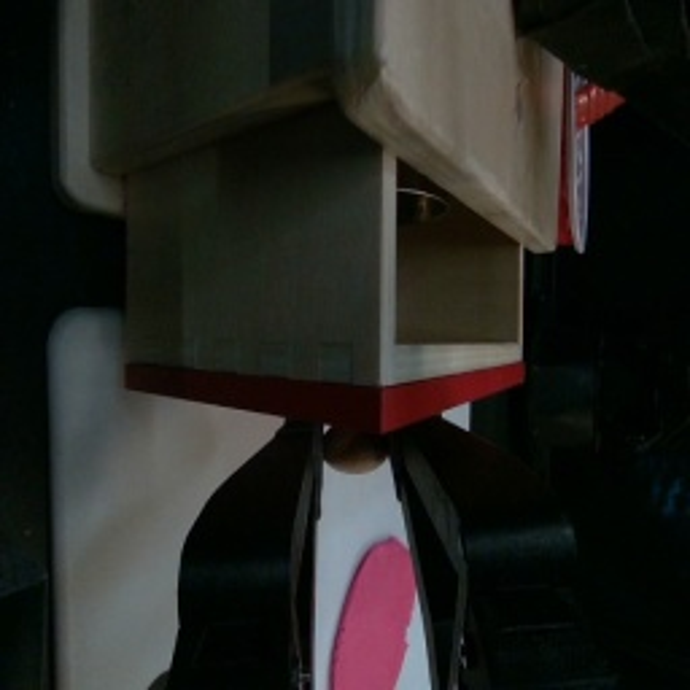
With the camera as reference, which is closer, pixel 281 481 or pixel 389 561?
pixel 281 481

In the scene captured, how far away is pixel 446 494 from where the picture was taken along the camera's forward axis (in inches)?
3.23

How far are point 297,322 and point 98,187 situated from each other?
6.8 centimetres

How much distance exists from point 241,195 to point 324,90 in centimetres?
2.8

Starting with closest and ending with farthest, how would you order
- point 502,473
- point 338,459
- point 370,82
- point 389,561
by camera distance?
1. point 370,82
2. point 502,473
3. point 338,459
4. point 389,561

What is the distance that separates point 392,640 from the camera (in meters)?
0.239

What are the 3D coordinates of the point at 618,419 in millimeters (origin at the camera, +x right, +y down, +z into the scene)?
(287, 57, 438)

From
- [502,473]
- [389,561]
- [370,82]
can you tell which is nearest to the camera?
[370,82]

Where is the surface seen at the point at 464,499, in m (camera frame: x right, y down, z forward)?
(0.023, 0.022, 0.080)

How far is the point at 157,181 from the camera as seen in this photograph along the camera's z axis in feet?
0.353

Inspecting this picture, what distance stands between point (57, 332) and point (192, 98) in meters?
0.059

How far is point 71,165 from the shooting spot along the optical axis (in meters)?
0.107

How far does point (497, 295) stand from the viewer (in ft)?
0.498

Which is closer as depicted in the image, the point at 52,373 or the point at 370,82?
the point at 370,82

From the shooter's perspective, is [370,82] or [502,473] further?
[502,473]

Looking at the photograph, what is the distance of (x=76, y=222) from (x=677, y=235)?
65.8cm

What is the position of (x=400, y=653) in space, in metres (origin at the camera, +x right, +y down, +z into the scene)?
(0.032, 0.135, 0.246)

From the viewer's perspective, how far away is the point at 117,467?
11.9cm

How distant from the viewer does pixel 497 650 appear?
0.067 meters

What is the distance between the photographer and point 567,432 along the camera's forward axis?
17.36 inches

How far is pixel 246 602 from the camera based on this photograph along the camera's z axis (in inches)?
2.77

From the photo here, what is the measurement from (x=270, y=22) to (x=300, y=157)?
18 mm

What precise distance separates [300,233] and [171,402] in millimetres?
72
